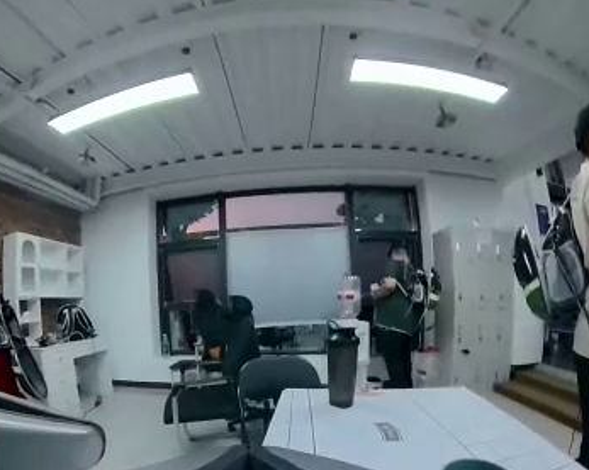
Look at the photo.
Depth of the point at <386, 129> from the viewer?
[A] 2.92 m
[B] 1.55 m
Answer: [A]
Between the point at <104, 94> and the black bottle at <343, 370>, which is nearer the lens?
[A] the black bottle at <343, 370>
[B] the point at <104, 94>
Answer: [A]
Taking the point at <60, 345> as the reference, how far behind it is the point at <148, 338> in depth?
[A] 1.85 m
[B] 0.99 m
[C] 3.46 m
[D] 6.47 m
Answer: [B]
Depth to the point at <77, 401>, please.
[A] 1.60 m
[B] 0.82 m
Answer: [A]
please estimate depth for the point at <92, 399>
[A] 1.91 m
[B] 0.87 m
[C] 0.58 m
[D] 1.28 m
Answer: [A]
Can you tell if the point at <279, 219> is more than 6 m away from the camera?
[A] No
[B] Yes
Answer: [A]
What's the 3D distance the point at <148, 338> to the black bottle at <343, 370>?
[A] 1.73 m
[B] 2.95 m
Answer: [B]
